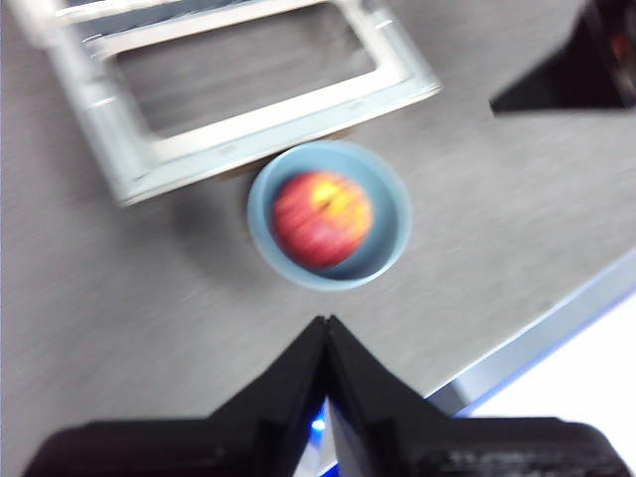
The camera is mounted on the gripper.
- sideways move needed to align with the apple seen at x=321, y=213 (cm)? Answer in a sentence.
- The sideways correction needed to align the end effector with the apple seen at x=321, y=213 is 0.3 cm left.
- Where does the blue bowl seen at x=341, y=158 sit, left or right, with respect to the gripper? Answer in a sentence.
- To reach the blue bowl seen at x=341, y=158, the hand has to go right.
- up or down, end-effector frame, gripper line to the blue bowl seen at x=341, y=158, how far
Report lengths in cm. Answer in a sentence.
- Seen from the wrist camera, the blue bowl seen at x=341, y=158 sits off the gripper axis vertically, at 0.4 cm up.
